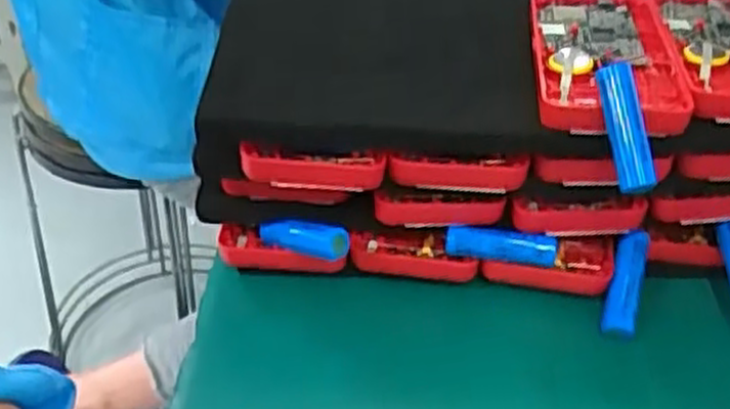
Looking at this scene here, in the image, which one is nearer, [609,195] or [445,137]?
[445,137]

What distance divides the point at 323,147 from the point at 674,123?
5.73 inches

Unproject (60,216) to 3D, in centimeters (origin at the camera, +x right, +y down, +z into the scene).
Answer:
(-48.3, 1.8, 132.6)

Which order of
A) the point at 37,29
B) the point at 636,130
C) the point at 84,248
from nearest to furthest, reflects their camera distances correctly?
the point at 636,130, the point at 37,29, the point at 84,248

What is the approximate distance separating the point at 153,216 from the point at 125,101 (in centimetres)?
52.5

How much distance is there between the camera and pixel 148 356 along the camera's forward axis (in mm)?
1011

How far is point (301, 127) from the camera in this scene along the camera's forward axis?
0.332 meters

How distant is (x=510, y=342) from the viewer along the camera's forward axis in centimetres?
38.7

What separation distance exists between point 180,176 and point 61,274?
2.077 ft

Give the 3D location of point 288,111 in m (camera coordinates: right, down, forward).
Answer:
(-0.030, -0.037, 0.325)

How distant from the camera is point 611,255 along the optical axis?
386mm

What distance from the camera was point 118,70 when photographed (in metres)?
0.807

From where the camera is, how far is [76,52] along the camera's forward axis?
0.814 m

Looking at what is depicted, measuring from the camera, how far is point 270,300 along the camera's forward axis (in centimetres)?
40.2

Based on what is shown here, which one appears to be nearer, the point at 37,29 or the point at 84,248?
the point at 37,29

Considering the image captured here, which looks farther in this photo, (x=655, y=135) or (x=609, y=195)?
(x=609, y=195)

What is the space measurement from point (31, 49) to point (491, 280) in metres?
0.659

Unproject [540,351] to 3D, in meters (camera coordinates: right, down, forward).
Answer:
(0.082, 0.068, 0.382)

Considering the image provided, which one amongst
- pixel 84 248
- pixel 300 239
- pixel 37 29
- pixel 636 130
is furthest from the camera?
pixel 84 248

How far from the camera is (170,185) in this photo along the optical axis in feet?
2.871

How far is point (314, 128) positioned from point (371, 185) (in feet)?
0.115

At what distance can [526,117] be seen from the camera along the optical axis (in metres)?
0.339

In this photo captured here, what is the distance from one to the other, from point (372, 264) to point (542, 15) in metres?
0.152
